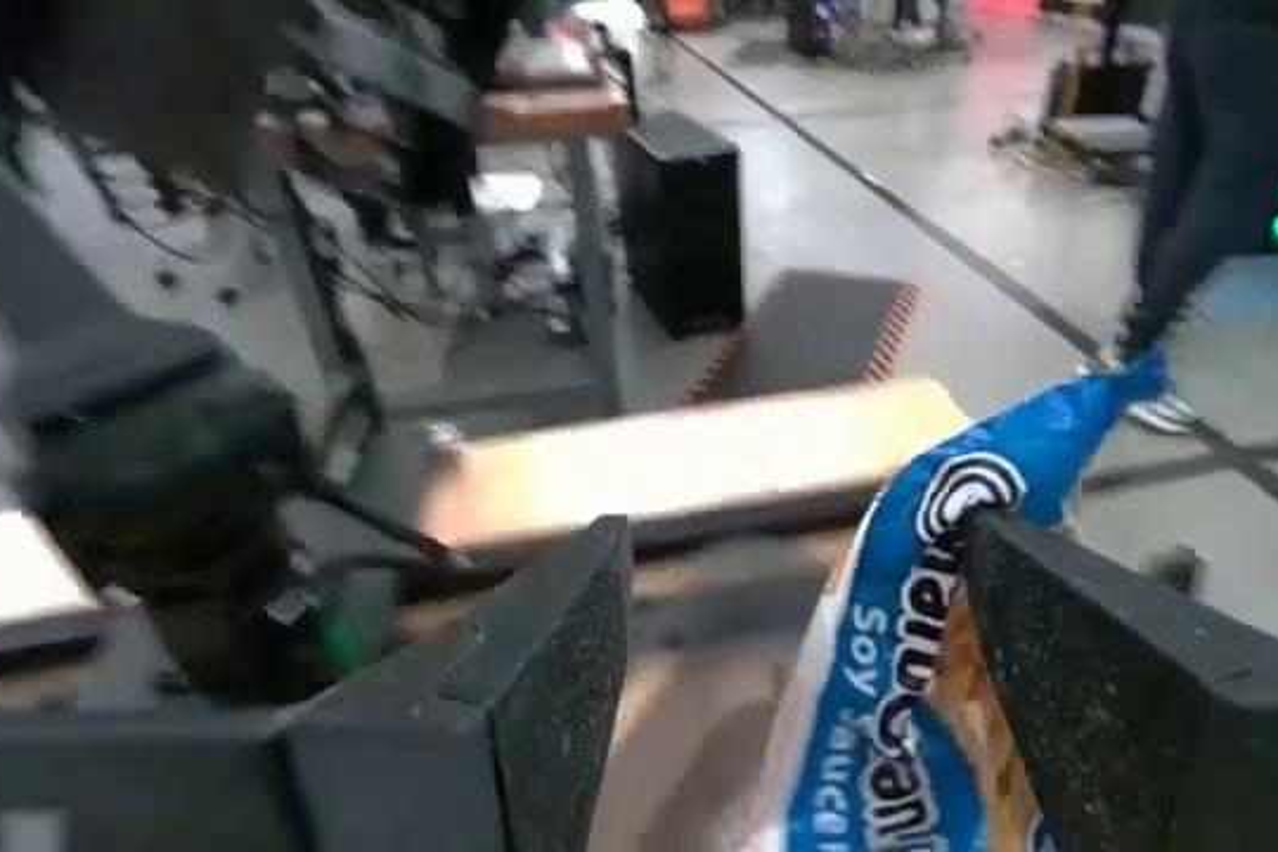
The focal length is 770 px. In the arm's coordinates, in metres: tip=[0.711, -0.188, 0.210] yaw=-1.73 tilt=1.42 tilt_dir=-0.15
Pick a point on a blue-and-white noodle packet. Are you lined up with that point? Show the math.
Blue-and-white noodle packet: at (867, 782)
Spot straight below the gripper: (792, 735)
Offset right in the picture ≈ 0.012 m
Offset up in the picture ≈ -0.004 m
Picture right, in the arm's axes = (cos(yaw), sin(yaw)) = (cos(-1.73), sin(-1.73)) = (-0.159, -0.987)
Picture up, in the arm's axes = (-sin(yaw), cos(yaw)) = (0.987, -0.159)
Move = offset right × picture right + offset up × picture up = 0.012 × (-0.159, -0.987) + (-0.004) × (0.987, -0.159) = (-0.006, -0.011) m
Target = tip + move = (0.711, -0.188) + (-0.006, -0.011) = (0.705, -0.199) m
Length of the move = √((-0.006)² + (-0.011)²) = 0.013 m
Lined up (within 0.02 m)? 0.013 < 0.02, so yes
